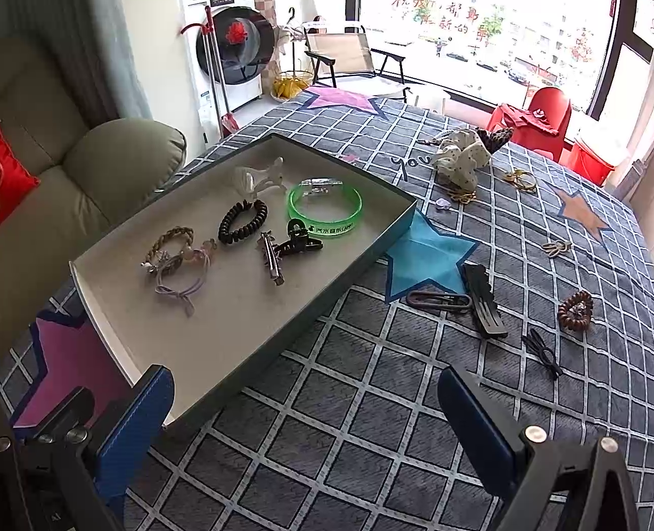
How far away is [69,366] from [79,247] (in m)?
0.364

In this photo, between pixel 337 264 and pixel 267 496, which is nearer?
pixel 267 496

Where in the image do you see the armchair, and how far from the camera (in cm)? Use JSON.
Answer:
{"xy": [74, 197], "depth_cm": 47.8}

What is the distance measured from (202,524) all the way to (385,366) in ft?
0.574

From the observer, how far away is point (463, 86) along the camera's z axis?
5.903 ft

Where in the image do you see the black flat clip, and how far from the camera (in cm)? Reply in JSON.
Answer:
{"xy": [484, 298], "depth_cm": 26.1}

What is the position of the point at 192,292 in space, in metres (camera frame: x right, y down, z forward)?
(-0.115, 0.022, 0.251)

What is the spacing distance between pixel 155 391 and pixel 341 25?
1.996m

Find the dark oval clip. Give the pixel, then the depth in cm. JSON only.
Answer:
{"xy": [438, 298], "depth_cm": 26.3}

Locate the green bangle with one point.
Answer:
(324, 209)

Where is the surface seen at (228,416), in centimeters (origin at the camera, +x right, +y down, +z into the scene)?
(-6.8, 10.6, 19.3)

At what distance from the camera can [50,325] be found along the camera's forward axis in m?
0.223

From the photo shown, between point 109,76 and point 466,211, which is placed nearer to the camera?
point 466,211

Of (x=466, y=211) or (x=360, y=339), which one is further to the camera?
(x=466, y=211)

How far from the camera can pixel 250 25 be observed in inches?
53.29

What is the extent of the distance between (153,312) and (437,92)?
1996mm

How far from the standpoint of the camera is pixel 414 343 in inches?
9.29

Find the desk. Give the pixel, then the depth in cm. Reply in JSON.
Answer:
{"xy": [364, 466], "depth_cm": 17.6}

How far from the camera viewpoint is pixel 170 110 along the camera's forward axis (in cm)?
99.4

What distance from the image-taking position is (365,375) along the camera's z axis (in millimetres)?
219

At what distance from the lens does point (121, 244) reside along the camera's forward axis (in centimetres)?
27.4

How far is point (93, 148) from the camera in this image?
0.566 meters
